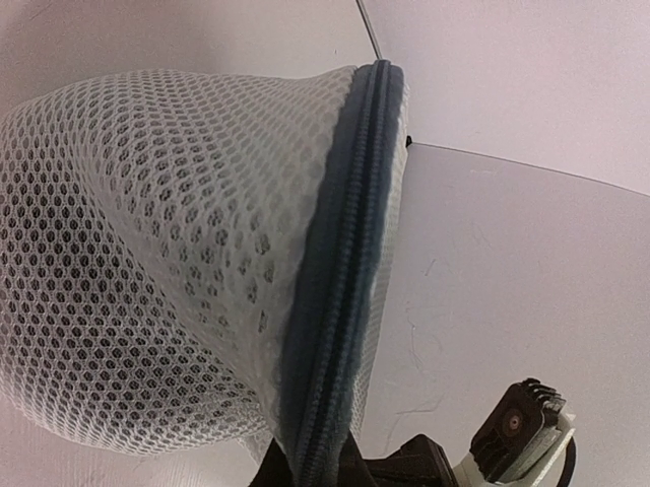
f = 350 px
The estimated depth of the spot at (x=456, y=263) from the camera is 750 mm.
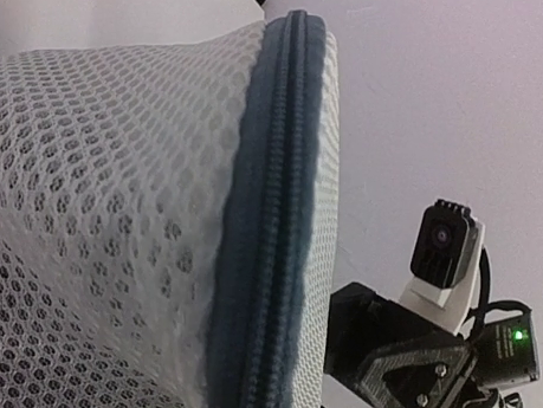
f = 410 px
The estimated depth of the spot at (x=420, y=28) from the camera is 707 mm.
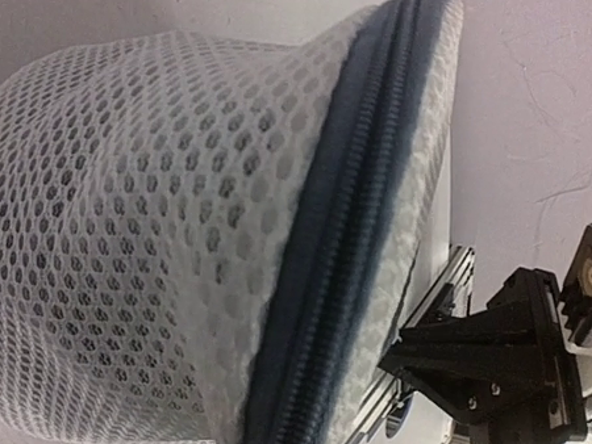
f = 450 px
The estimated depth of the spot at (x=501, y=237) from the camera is 688 mm.
